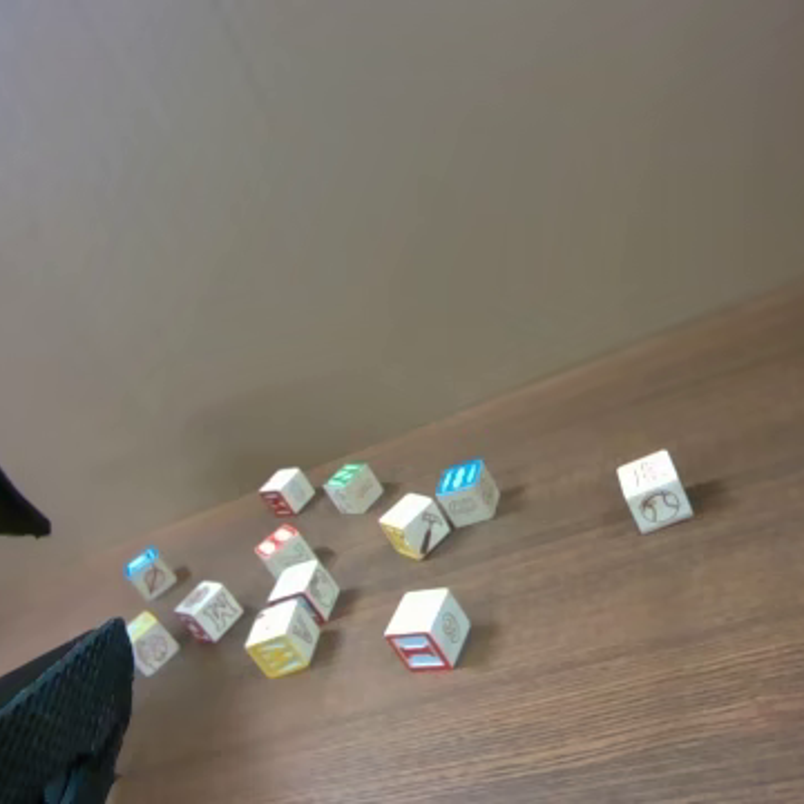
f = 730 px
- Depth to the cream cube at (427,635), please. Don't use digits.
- fourteen inches
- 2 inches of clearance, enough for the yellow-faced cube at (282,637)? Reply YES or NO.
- YES
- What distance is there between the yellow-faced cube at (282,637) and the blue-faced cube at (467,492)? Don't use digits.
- six inches
